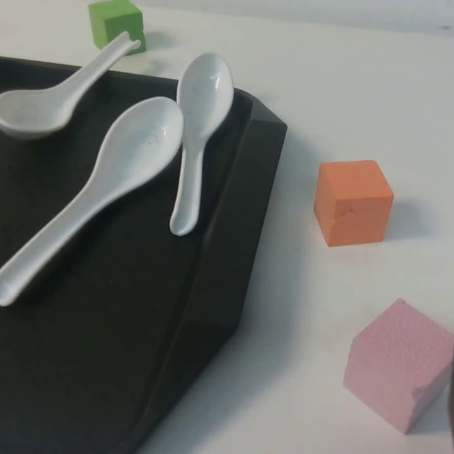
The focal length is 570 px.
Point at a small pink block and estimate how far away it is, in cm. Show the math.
Pixel: (401, 350)
Edge pixels: (366, 404), (433, 322)
Span in pixels = sqrt((433 - 366)^2 + (404 - 322)^2) = 106 px
Actual span: about 4.4 cm
Depth = focal length * actual span / span in pixels = 570 * 4.4 / 106 = 23.7 cm
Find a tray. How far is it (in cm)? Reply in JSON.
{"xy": [51, 376], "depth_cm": 23.5}
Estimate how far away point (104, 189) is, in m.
0.31
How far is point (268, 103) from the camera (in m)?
0.41
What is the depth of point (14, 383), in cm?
23.1
